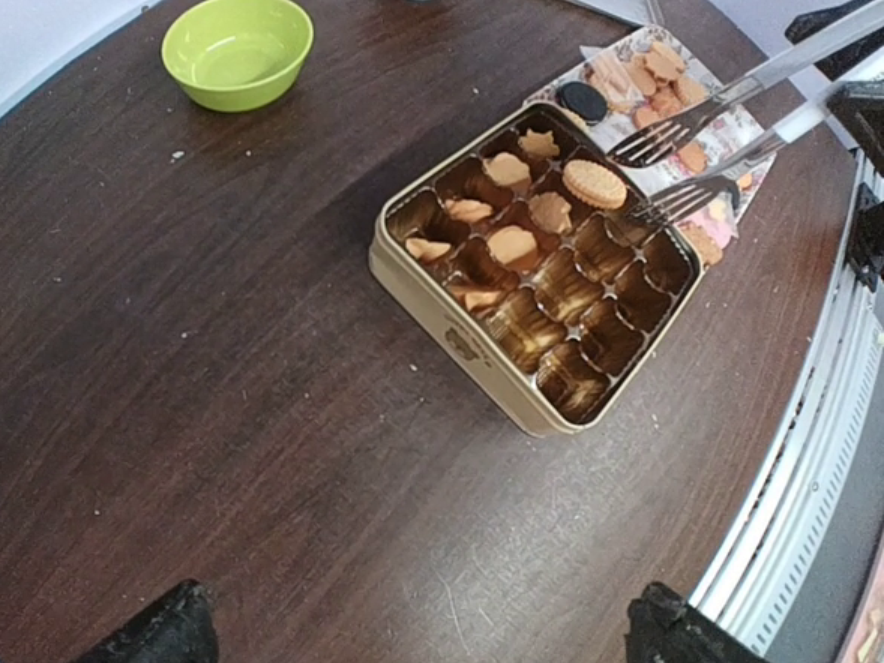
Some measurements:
From the camera's view, to reach the tan cookie seen at (592, 183), which way must the green bowl seen at (234, 50) travel horizontally? Right
Relative to the photo, should the tan cookie seen at (592, 183) be pushed down or up so it arrives at the green bowl seen at (234, 50)? Up
